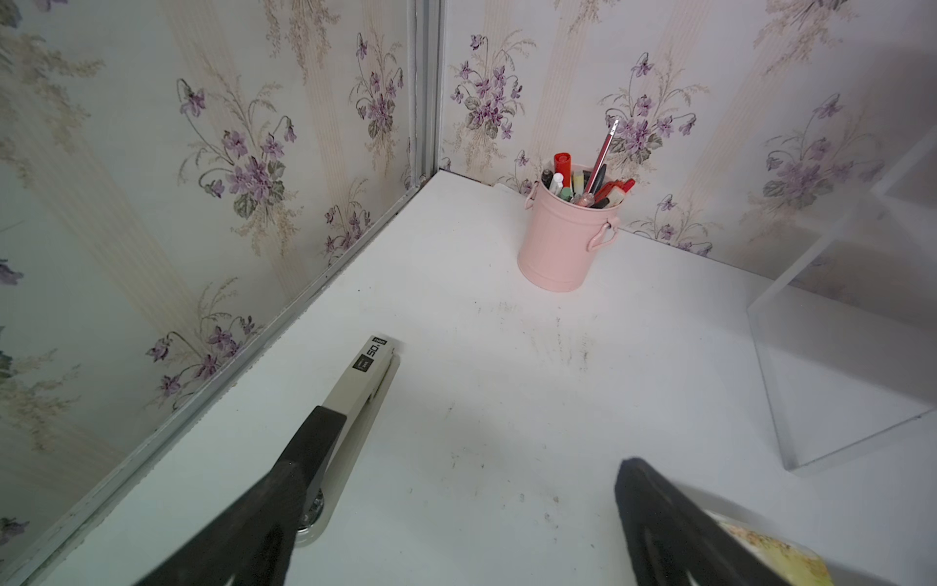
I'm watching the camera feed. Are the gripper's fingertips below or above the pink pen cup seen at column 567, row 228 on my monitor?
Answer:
below
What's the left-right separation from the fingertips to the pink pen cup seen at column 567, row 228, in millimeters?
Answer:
113 mm to the right
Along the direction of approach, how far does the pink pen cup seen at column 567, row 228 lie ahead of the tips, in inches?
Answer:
roughly 11.0 in
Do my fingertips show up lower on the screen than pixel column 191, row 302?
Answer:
yes
